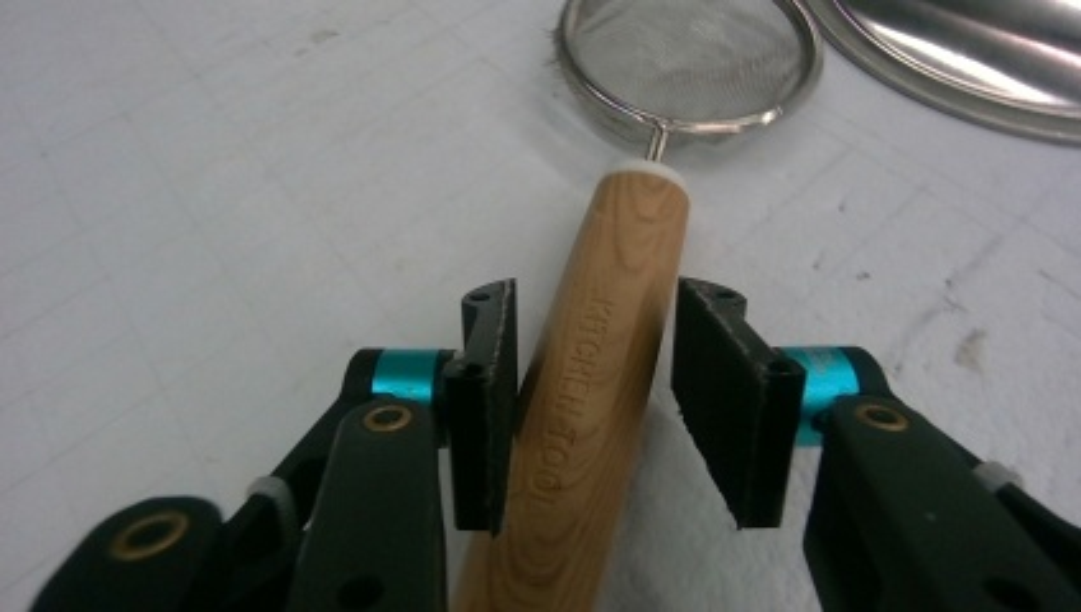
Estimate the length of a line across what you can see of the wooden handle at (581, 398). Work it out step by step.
Physical span: about 1.9 cm
Edge pixels: (525, 380), (641, 419)
Span in pixels = sqrt((641 - 525)^2 + (419 - 380)^2) = 122 px
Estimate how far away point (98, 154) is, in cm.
16.1
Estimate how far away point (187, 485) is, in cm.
11.1
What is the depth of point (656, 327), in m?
0.09
